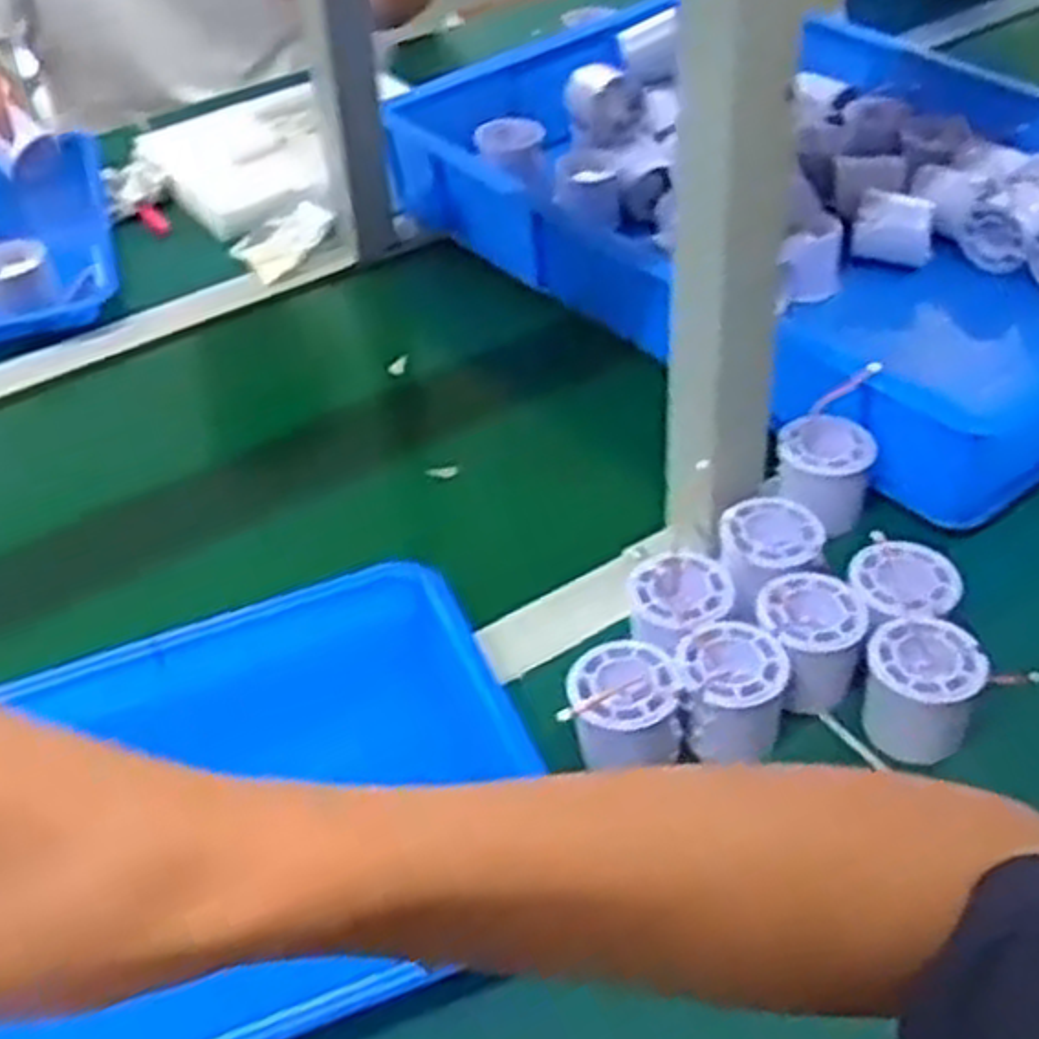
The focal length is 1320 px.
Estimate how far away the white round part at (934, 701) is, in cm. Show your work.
Opposite edges: (924, 616), (924, 767)
Real size ≈ 7.9 cm
Size in pixels = 767 − 616 = 151 px
Depth = focal length × real size ÷ size in pixels = 1320 × 7.9 ÷ 151 = 69.1 cm
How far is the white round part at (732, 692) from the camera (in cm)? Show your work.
Opposite edges: (732, 619), (731, 763)
Real size ≈ 7.5 cm
Size in pixels = √((732 − 731)² + (763 − 619)²) = 144 px
Depth = focal length × real size ÷ size in pixels = 1320 × 7.5 ÷ 144 = 68.8 cm
